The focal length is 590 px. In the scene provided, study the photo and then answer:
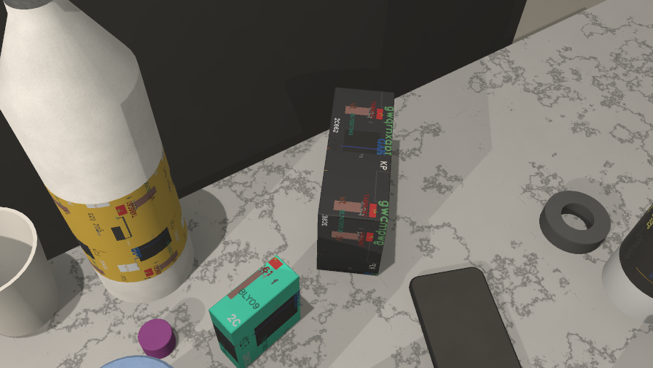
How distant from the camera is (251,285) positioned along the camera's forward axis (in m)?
0.46

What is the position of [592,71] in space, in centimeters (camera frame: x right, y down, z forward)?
(33.3, -14.1, 74.0)

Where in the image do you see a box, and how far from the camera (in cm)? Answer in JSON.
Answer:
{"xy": [257, 312], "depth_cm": 44.8}

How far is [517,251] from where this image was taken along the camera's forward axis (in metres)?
0.58

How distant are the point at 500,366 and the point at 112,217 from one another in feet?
1.10

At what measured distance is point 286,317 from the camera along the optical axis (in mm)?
501

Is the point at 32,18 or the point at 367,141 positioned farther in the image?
the point at 367,141

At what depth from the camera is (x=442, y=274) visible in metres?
0.55

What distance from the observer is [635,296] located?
0.52 m

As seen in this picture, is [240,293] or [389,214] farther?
[389,214]

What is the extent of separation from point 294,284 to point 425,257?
0.524 feet

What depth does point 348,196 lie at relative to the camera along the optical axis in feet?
1.64

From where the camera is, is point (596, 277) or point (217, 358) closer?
point (217, 358)

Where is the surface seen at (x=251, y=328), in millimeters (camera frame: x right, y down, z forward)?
(-58, 111, 457)

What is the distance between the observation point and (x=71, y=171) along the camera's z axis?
38.4 cm

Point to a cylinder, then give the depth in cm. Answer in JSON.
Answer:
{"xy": [157, 338], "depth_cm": 49.5}

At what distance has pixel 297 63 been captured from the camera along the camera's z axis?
3.113ft

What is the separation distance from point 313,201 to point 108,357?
0.24 meters

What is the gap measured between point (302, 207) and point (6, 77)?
1.040 feet
